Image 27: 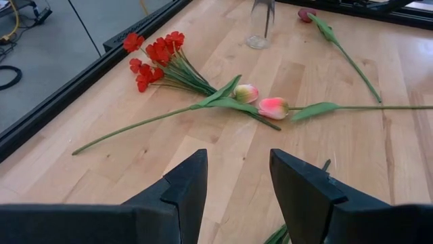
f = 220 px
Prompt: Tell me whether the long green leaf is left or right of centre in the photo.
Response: Right.

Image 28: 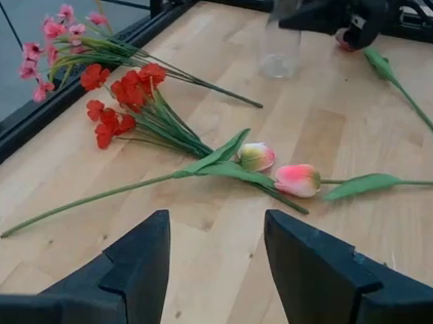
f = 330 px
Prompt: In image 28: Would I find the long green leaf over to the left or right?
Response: Right.

